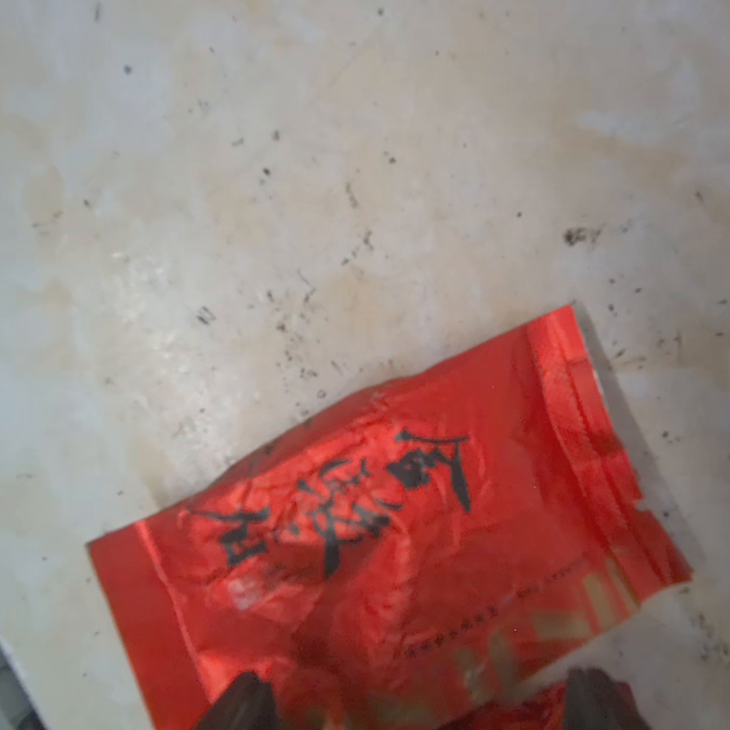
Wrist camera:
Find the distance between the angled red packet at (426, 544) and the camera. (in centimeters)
Somewhere near 9.5 cm.
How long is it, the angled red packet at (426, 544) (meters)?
Roughly 0.097 m.
